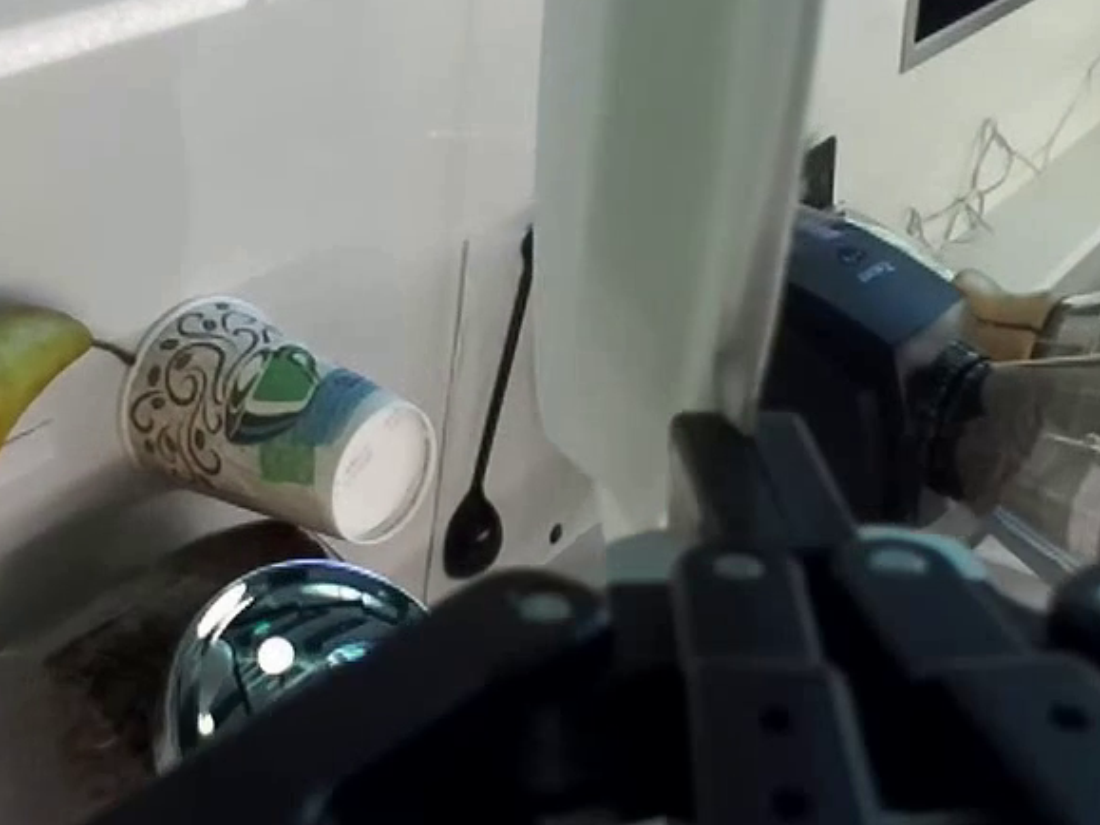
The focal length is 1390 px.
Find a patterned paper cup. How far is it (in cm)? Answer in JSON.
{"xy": [251, 419], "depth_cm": 55.9}
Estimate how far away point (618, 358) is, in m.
0.178
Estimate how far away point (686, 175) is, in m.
0.163
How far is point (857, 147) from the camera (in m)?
1.111
